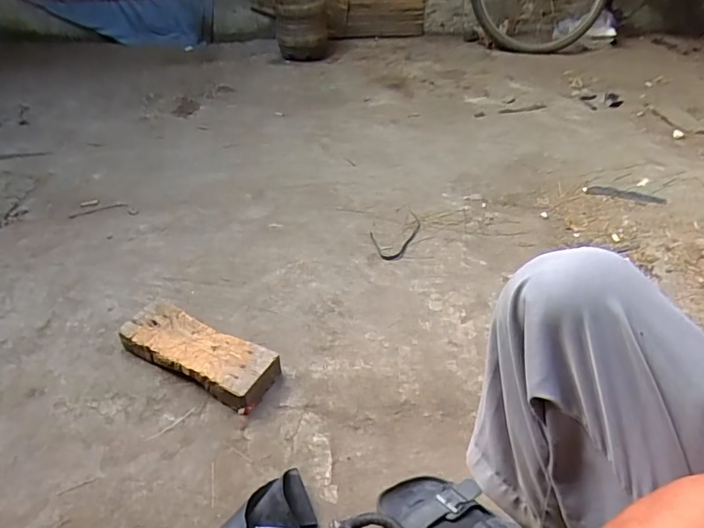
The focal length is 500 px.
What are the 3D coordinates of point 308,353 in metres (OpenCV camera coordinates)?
(-0.081, 0.164, 0.906)

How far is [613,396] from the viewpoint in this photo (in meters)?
0.377

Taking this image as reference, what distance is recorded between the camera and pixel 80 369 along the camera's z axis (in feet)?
2.807

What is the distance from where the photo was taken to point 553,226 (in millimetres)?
1326

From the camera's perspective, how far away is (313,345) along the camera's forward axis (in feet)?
3.026

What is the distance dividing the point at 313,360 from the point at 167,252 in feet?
1.494

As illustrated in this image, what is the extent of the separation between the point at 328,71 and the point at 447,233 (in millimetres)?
1069

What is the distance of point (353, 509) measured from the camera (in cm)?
70.1

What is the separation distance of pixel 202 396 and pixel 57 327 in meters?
0.347

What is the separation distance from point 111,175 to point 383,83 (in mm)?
1125

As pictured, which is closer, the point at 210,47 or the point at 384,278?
the point at 384,278

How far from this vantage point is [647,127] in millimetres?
1754

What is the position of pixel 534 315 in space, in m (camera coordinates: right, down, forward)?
(0.139, 0.039, 0.393)

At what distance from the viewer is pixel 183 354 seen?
0.837 meters

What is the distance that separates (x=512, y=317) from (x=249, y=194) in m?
0.996

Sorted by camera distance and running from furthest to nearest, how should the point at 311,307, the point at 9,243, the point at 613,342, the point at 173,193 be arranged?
the point at 173,193
the point at 9,243
the point at 311,307
the point at 613,342

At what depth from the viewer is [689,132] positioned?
1.736 metres

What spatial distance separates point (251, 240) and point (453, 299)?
476 mm

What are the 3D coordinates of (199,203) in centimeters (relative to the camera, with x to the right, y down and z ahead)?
(-39.2, -15.5, 124.7)

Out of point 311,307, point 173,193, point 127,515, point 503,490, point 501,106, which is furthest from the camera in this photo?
point 501,106

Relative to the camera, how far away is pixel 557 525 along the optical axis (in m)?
0.468

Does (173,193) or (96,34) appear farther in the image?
(96,34)

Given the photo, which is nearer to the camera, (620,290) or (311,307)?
(620,290)
